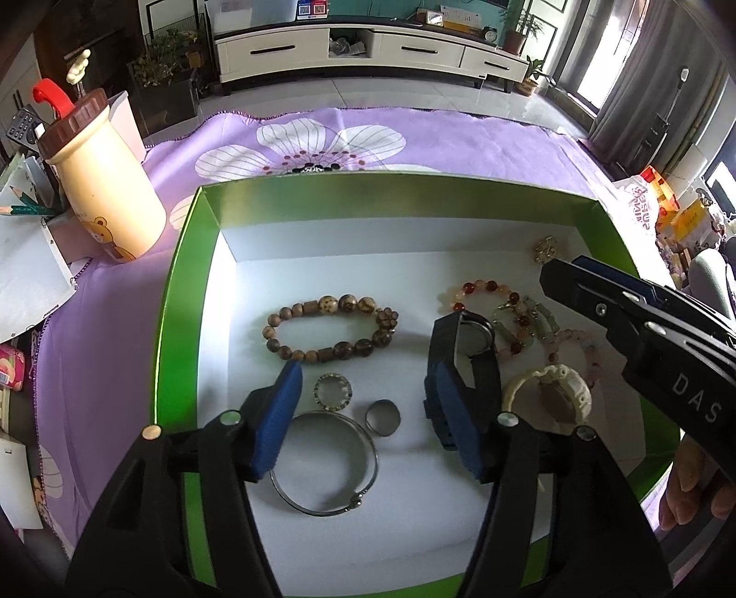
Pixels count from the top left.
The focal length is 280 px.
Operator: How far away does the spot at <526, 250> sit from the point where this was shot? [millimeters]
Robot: It's 211 millimeters away.
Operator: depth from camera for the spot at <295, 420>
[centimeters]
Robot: It's 14.0 centimeters away.
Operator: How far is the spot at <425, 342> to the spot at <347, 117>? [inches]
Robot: It comes to 10.7 inches.
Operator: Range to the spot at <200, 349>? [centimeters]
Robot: 11.7 centimeters, roughly.
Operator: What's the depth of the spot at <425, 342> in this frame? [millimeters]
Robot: I'd estimate 170 millimeters.
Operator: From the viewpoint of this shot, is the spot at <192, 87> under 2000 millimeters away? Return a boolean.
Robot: True
